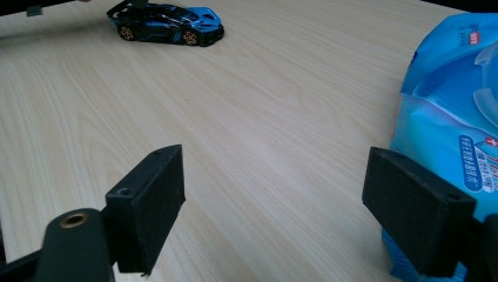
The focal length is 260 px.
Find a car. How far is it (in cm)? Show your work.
Location: (167, 22)
Opposite edges: (109, 18), (224, 27)
Size in the image = sqrt((224 - 109)**2 + (27 - 18)**2) = 115 px
True size ~ 15.6 cm
Depth = focal length * true size / size in the image = 260 * 15.6 / 115 = 35.3 cm
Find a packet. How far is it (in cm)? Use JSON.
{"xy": [452, 118], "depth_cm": 14.3}
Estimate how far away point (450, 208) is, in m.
0.062
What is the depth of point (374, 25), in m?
0.364
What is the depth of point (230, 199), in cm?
17.4
